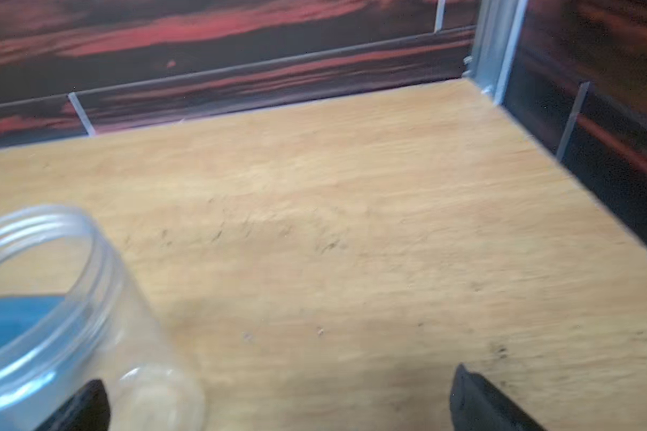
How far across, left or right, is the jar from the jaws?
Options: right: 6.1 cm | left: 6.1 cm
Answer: left: 6.1 cm
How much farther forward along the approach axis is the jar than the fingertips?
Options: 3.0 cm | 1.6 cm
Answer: 1.6 cm
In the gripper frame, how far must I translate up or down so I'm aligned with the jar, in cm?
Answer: Up: 1.2 cm.
